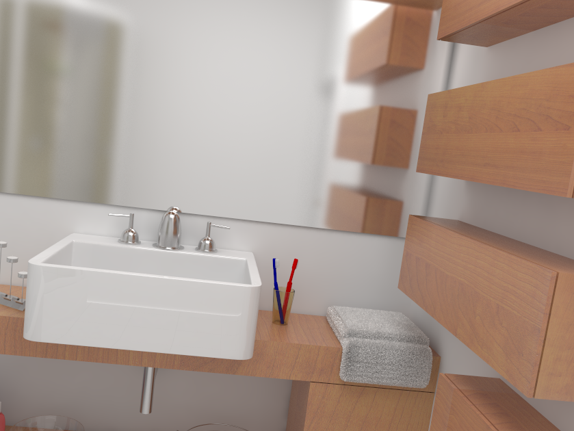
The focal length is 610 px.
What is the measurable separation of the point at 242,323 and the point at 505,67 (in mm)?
1057

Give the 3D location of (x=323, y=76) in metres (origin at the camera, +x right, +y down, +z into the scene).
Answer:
(0.13, -0.50, 2.18)

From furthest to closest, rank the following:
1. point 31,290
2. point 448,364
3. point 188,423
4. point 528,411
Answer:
point 188,423, point 448,364, point 31,290, point 528,411

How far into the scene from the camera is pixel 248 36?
2.14 metres

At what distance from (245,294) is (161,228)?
53cm

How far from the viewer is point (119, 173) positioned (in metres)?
2.15

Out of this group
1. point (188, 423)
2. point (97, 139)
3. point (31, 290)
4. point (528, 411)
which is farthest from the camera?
point (188, 423)

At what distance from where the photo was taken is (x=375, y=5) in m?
2.17

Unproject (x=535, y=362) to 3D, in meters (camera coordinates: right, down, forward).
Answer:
(0.46, 0.28, 1.14)

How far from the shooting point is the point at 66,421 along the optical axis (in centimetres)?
216

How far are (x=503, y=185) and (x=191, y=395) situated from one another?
1.47 meters

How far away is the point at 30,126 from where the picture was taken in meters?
2.10

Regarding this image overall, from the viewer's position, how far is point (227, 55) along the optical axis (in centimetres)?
214

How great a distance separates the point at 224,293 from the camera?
1.69 meters

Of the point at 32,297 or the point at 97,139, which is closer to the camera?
the point at 32,297

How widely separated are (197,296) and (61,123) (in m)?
0.87

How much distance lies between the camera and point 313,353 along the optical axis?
194cm

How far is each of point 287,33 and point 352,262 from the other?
0.86 meters

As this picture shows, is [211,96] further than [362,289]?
No

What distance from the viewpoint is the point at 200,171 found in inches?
85.7

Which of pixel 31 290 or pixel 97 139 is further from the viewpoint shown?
pixel 97 139

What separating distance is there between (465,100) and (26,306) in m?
1.32

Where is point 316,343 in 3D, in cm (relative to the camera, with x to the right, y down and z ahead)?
(9, 42, 195)
